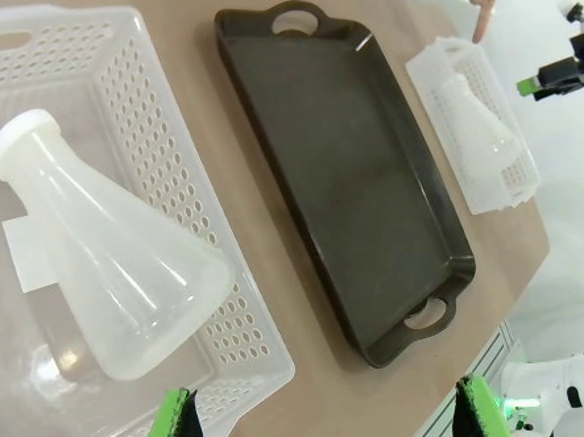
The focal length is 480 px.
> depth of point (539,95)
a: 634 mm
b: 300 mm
a
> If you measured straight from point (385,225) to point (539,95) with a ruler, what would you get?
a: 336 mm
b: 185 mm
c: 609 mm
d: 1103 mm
a
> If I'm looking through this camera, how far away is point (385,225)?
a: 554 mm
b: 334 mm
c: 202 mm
a
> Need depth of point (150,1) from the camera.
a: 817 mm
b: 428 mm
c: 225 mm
b
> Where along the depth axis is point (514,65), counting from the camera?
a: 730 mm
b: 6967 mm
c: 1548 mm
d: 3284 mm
c
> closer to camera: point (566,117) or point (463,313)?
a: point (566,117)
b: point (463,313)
b
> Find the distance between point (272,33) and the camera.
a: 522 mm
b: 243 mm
a
